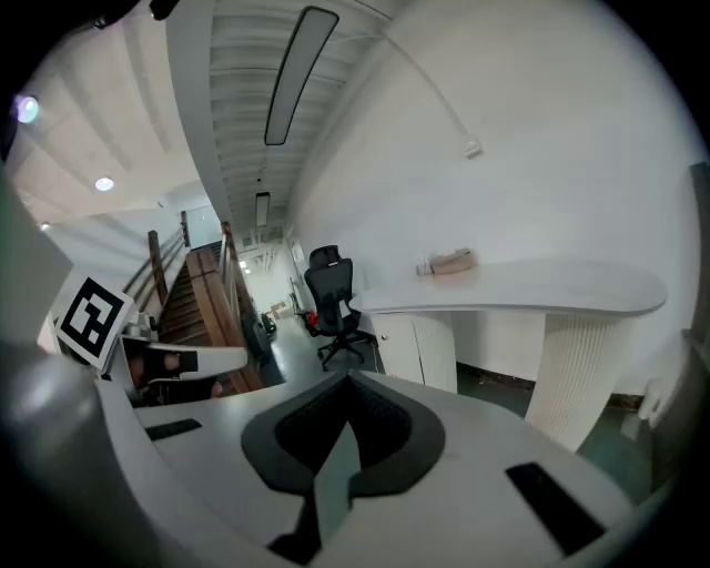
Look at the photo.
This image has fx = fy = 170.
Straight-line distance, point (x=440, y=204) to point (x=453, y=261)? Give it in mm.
about 323 mm
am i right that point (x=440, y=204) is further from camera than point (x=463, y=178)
yes
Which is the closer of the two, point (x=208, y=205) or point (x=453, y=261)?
point (x=453, y=261)
